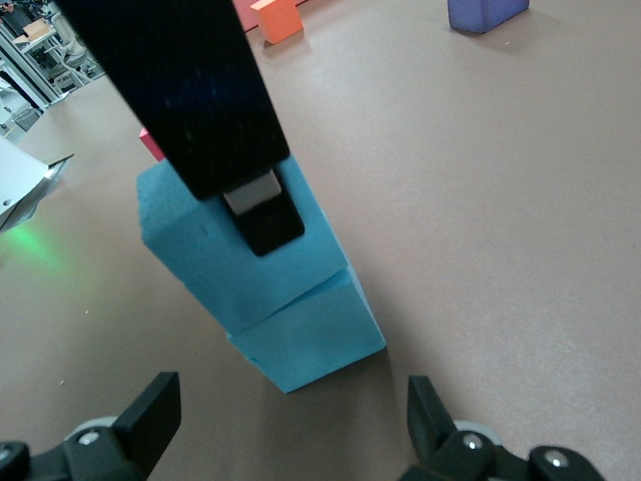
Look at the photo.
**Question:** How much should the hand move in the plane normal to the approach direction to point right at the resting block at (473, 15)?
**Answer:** 6.8 inches to the right, 10.6 inches up.

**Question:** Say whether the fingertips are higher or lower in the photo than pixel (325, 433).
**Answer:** Higher.

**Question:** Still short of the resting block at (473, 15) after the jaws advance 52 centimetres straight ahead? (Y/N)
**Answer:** N.

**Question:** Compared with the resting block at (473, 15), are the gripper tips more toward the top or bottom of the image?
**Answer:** Bottom.

